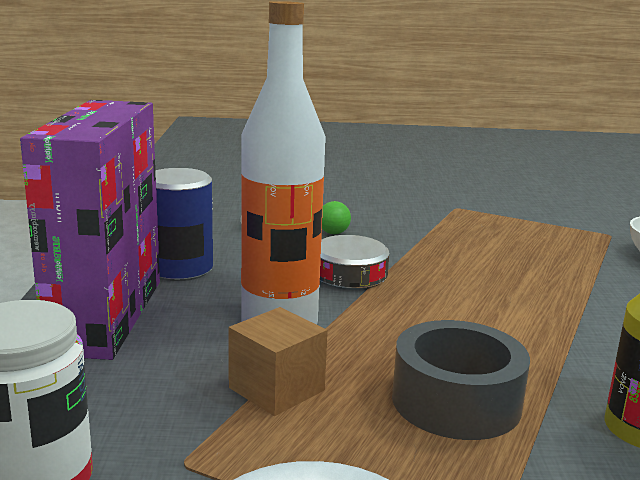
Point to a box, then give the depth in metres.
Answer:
(94,217), 0.622 metres

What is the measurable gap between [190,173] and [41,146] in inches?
9.64

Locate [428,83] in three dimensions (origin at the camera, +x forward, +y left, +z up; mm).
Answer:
(3614, -516, 744)

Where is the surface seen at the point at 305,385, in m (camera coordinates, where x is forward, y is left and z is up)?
(0.611, 0.012, -0.117)

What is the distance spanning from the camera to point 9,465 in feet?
1.518

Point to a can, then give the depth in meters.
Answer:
(184,223), 0.806 meters

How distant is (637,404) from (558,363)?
12.2 centimetres

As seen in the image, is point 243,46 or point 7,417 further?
point 243,46

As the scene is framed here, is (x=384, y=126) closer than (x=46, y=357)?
No

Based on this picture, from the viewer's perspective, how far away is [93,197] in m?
0.616

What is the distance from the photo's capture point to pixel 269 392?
591 mm

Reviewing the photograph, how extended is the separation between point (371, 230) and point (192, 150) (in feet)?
1.613

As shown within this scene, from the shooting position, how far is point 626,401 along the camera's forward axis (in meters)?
0.577

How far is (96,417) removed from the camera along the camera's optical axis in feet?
1.926

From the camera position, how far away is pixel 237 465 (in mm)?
536

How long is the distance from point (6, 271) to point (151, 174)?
2.350m

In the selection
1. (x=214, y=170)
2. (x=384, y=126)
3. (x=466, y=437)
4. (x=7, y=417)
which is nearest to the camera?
(x=7, y=417)

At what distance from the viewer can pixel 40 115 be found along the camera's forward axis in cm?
354.0

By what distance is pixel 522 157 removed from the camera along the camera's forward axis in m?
1.416
